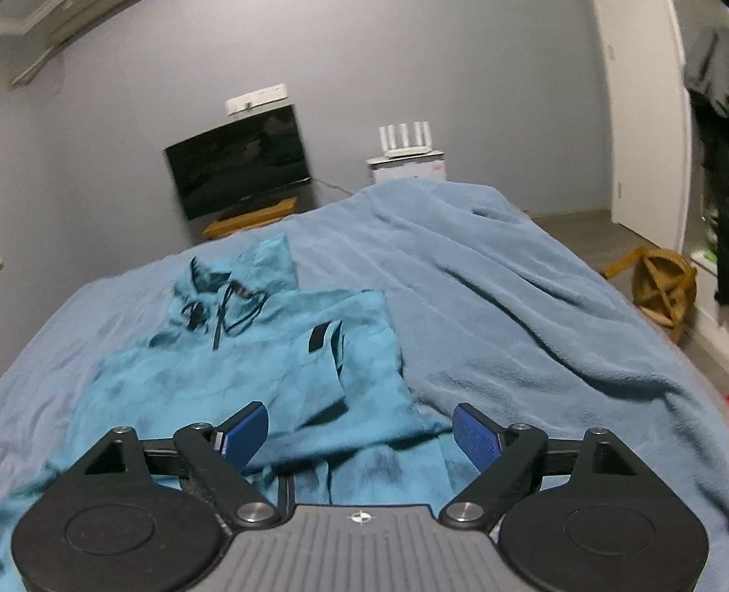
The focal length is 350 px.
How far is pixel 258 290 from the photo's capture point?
0.69 metres

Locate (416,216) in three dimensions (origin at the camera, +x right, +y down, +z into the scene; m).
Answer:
(0.133, -0.206, 0.891)

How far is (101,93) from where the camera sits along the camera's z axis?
1.54m

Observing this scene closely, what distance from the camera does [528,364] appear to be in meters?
0.44

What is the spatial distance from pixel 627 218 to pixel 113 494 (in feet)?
9.55

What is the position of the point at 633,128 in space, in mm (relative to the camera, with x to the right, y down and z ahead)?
(1870, -1209, 1736)

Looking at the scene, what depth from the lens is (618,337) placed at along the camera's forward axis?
0.42 m

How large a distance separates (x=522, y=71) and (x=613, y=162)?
3.317 ft

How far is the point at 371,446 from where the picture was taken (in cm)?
34.2

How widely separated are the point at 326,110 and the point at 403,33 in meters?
0.68

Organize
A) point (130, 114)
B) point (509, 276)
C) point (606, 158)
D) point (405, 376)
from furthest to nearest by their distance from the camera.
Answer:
point (606, 158)
point (130, 114)
point (509, 276)
point (405, 376)

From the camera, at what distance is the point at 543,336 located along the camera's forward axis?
1.517 feet

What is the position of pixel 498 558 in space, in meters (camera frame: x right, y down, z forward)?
(0.022, 0.041, 0.042)

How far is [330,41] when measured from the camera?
166.2 centimetres

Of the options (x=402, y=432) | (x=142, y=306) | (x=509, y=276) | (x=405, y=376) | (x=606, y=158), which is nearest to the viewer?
(x=402, y=432)

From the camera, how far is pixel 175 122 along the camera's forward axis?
5.750ft

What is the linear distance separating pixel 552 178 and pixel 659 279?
1.32 meters

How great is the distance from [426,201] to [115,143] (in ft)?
6.83

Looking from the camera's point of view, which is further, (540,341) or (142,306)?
(142,306)

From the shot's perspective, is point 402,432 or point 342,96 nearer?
point 402,432

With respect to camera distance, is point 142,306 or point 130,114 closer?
point 142,306

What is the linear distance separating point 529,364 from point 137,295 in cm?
99.3

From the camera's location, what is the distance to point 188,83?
1660 millimetres
